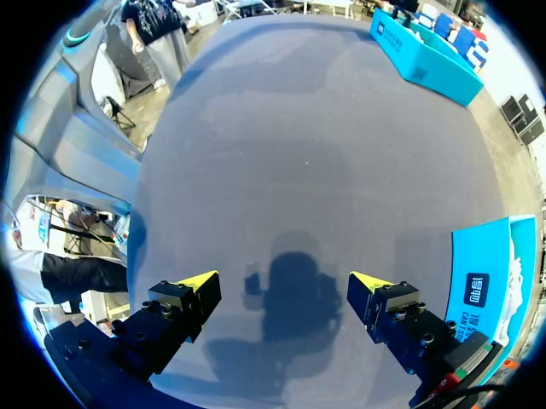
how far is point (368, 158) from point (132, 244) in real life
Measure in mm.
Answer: 473
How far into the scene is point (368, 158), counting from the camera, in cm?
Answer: 26.6
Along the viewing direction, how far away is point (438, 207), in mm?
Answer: 238
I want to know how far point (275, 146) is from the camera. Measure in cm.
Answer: 28.1
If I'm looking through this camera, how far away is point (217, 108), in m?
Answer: 0.313
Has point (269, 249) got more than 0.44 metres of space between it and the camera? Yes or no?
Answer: no
